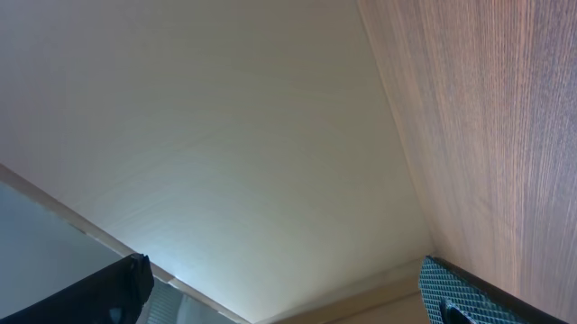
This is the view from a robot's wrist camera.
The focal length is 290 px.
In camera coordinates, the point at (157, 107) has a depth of 564 mm.
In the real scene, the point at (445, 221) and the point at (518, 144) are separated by 458 mm, point to point.
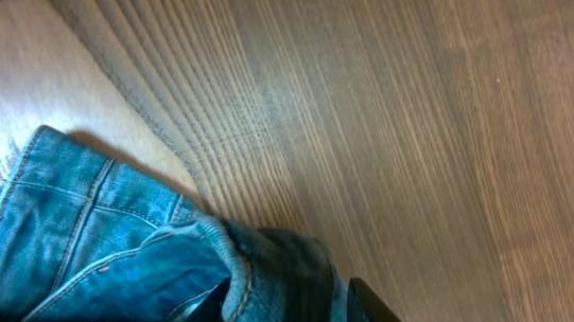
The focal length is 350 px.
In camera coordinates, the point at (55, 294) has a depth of 191 mm.
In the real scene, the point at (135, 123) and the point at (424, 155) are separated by 176 mm, point to point.
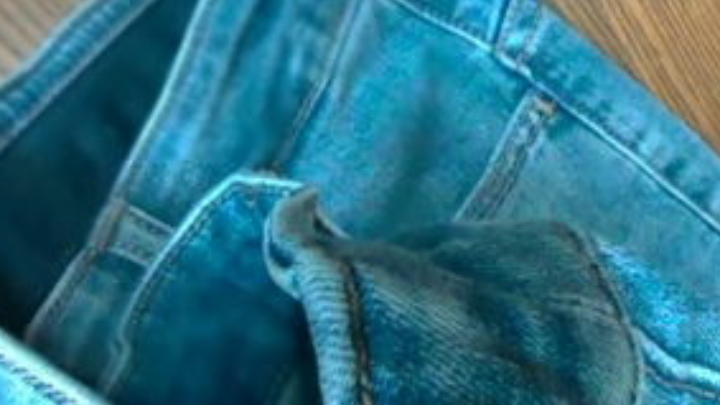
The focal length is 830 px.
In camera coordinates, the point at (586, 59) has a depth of 255 mm.
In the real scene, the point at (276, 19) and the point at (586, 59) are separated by 95 mm, point to point.
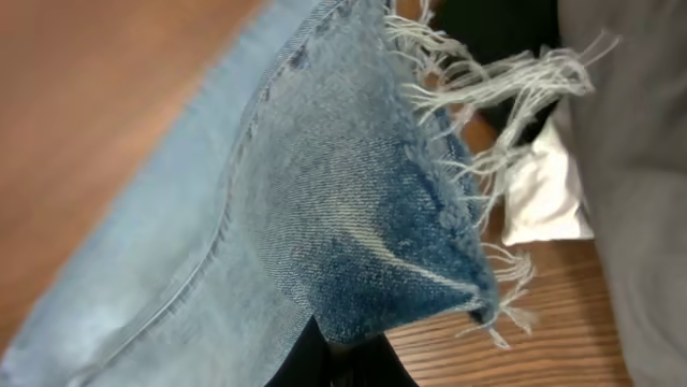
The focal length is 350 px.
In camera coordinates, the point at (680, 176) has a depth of 199 mm.
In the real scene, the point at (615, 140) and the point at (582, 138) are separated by 17 mm, point to point.
